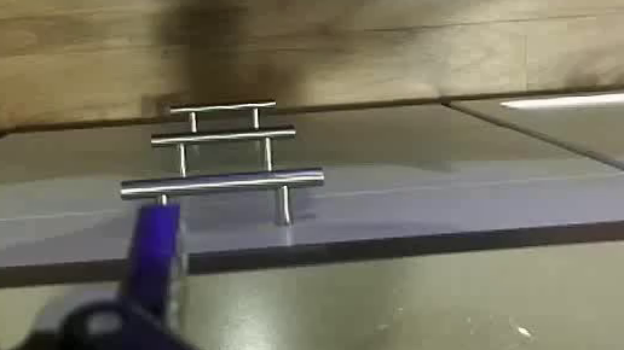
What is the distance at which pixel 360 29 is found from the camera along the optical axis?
140.7 cm

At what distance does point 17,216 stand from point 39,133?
72.8 cm

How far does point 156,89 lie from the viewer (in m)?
1.385

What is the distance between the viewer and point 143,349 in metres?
0.110

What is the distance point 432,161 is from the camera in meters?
0.786

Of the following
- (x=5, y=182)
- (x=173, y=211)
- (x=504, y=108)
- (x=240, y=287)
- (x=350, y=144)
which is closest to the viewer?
(x=173, y=211)

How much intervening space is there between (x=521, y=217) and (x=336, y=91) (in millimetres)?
921

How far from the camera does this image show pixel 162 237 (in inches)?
5.61

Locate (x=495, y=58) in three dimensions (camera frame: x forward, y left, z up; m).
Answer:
(1.438, -0.292, 0.188)

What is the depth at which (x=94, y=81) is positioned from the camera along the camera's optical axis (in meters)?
1.372

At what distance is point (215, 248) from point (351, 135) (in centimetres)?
56.9

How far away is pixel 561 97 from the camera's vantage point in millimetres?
1399

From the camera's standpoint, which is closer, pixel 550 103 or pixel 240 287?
pixel 240 287

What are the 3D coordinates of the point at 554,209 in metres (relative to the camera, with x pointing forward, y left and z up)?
(0.536, -0.143, -0.020)

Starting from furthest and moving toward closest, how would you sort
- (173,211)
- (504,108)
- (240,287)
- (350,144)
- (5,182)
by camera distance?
(504,108), (350,144), (5,182), (240,287), (173,211)

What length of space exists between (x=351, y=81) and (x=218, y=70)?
0.213m

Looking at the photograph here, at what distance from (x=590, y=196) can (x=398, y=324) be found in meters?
0.191

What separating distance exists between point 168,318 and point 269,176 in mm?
465

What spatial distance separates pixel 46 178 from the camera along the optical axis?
32.25 inches

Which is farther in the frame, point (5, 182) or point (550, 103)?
point (550, 103)

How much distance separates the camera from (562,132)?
943 mm

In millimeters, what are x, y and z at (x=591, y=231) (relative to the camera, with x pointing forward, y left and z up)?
(475, -146, -29)

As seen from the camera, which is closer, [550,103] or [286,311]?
[286,311]
